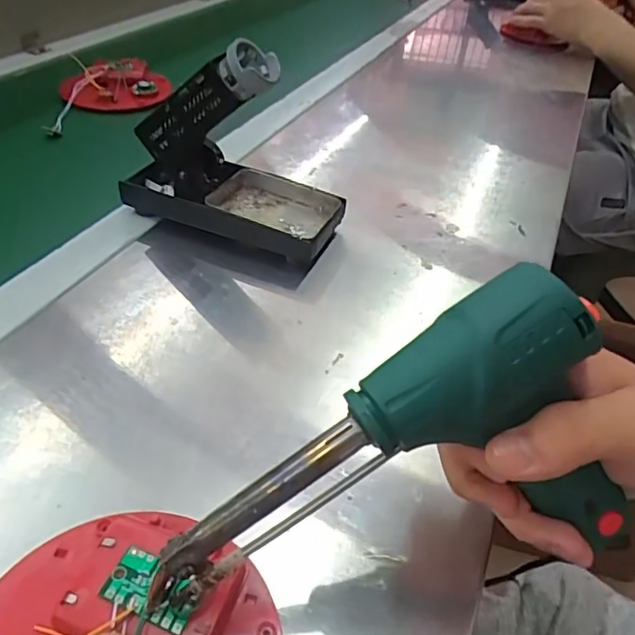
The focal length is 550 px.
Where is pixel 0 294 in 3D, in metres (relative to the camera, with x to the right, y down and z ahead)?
(-0.214, -0.015, 0.371)

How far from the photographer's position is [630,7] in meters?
1.058

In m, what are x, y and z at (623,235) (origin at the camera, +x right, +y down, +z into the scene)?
(0.525, -0.141, 0.945)

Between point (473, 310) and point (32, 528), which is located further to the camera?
point (32, 528)

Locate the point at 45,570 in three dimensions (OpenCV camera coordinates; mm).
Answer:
(-114, 106, 231)

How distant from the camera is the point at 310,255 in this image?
1.323 ft

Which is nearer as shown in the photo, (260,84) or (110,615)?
(110,615)

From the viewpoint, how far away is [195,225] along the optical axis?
1.427 ft

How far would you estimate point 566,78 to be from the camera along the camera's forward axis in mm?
1041

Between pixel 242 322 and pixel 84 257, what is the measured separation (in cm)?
15.9

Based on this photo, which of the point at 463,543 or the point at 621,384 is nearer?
the point at 621,384

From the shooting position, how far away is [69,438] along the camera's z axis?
287 mm

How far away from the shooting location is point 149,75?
0.683m

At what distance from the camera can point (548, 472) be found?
194mm

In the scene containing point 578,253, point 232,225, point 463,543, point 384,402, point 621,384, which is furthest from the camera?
point 578,253

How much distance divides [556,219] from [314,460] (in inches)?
15.67

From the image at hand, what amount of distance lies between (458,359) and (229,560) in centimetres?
11.3

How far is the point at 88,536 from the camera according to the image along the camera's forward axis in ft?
0.793

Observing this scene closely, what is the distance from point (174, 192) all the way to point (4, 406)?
224 millimetres

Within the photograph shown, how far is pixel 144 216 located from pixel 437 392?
13.35 inches

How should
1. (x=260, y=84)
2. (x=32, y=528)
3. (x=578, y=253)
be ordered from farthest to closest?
(x=578, y=253), (x=260, y=84), (x=32, y=528)

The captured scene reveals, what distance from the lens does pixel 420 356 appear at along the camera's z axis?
7.69 inches

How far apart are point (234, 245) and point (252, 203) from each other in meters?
0.049
